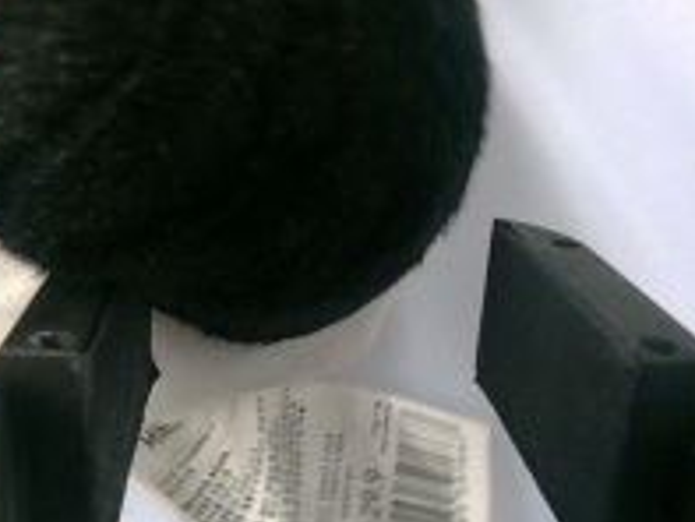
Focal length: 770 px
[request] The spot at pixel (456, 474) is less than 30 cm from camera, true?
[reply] yes
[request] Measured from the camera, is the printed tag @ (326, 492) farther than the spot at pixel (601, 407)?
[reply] yes
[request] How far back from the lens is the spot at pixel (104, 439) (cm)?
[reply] The camera is separated from the spot at pixel (104, 439) by 7.7 cm.
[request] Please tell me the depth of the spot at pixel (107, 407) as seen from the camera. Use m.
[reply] The z-distance from the camera to the spot at pixel (107, 407) is 0.077 m.
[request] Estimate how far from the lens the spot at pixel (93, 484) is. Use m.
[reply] From where the picture was taken, the spot at pixel (93, 484) is about 0.073 m away.
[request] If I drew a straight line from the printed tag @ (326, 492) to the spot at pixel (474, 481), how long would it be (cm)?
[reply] As the crow flies, the printed tag @ (326, 492) to the spot at pixel (474, 481) is 3.2 cm.
